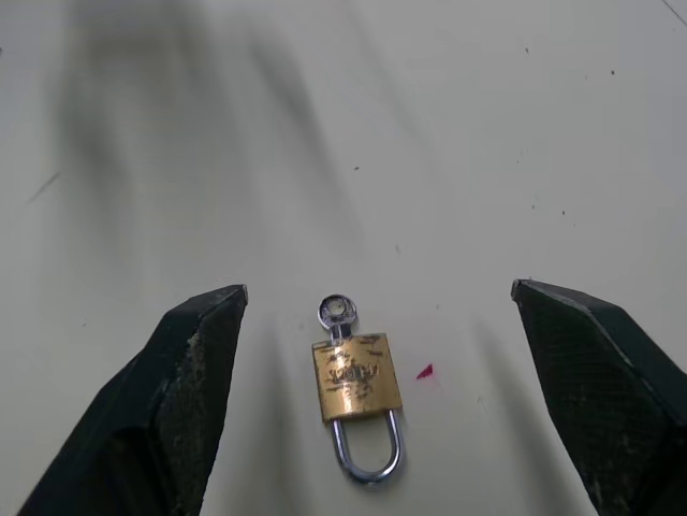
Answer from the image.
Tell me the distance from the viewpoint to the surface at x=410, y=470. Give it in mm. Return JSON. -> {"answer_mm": 123}
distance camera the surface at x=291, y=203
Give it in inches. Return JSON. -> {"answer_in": 6.5}
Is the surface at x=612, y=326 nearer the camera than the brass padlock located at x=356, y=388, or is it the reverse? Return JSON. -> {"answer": "surface at x=612, y=326"}
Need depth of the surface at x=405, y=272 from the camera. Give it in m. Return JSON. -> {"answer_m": 0.155}
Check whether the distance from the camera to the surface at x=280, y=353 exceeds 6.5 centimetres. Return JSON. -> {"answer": true}
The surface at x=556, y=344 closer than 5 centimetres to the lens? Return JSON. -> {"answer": false}
